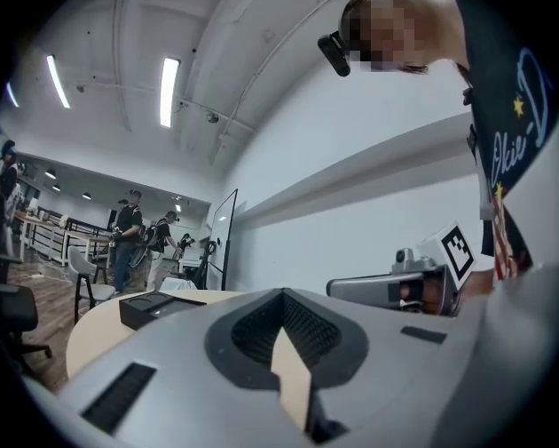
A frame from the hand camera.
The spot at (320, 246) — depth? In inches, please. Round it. About 31 inches.
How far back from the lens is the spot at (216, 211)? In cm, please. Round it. About 218 centimetres.
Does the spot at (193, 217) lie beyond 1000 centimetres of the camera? No.
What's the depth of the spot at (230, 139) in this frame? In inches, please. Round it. About 87 inches.
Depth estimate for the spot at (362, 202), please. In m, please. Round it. About 0.62 metres.
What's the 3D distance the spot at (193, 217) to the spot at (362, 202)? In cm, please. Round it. About 676 centimetres.
